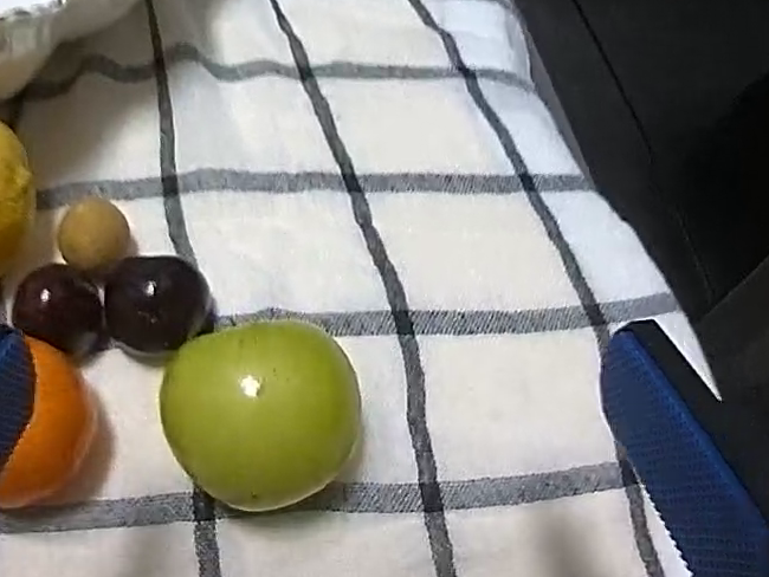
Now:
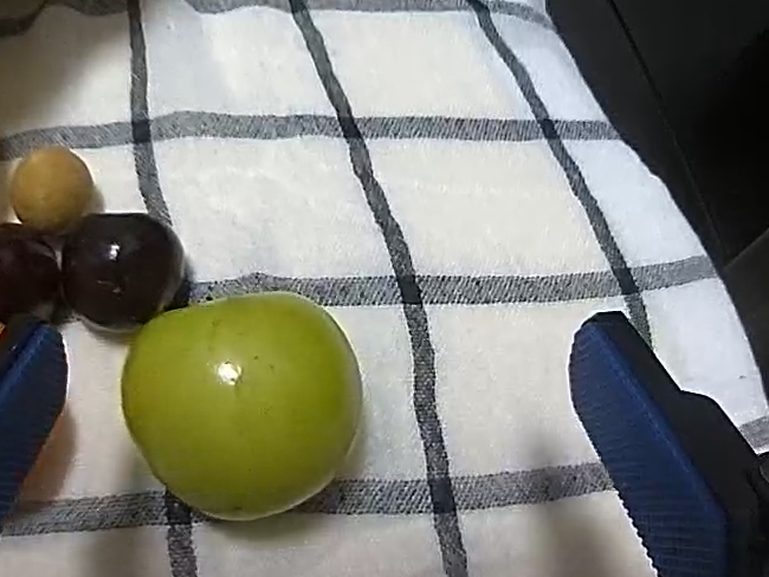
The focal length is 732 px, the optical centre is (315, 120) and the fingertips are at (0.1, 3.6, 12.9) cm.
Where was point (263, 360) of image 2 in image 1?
[279, 374]
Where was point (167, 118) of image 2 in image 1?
[192, 174]
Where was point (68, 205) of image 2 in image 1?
[109, 248]
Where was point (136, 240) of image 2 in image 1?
[169, 278]
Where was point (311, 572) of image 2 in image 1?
[319, 561]
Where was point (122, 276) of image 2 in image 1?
[158, 308]
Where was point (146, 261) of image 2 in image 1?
[177, 297]
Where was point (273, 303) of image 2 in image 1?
[287, 329]
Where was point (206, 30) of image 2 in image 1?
[225, 96]
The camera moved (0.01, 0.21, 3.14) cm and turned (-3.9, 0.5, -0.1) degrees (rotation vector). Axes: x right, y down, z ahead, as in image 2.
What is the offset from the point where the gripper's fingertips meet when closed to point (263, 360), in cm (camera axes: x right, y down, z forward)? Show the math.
Match in image 1: (279, 374)
Lens distortion: too large to triangulate
Depth ~ 12.7 cm
Right of the camera = (x - centre x) * depth / focal length = (263 - 315) * 12.7 / 732 = -0.9 cm
Down from the camera = (y - centre y) * depth / focal length = (360 - 120) * 12.7 / 732 = 4.2 cm
Offset = (right, down, depth) - fingertips = (-0.9, 4.2, 12.7) - (0.1, 3.6, 12.9) = (-1.0, 0.6, -0.2) cm
Between the fingers? yes
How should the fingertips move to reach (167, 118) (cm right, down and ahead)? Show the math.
Match in image 1: (192, 174)
Lens distortion: small
Without the rotation = (192, 174) rotated by (3.9, -0.5, 0.1) degrees = (186, 124)
Shift in x = 186 - 167 = 19 px
Pixels from centre = 186 - 315 = -129 px
Depth = (focal length * move right - pixels from centre * move ahead) / shift = (732 * 0.01 - (-129) * 3.14) / 19 = (7.32 - (-405.06)) / 19 = 412.38 / 19 = 21.7 cm
Right of the camera = (x - centre x) * depth / focal length = (167 - 315) * 21.7 / 732 = -4.4 cm
Down from the camera = (y - centre y) * depth / focal length = (118 - 120) * 21.7 / 732 = -0.1 cm
Offset = (right, down, depth) - fingertips = (-4.4, -0.1, 21.7) - (0.1, 3.6, 12.9) = (-4.5, -3.7, 8.8) cm
Between the fingers? no
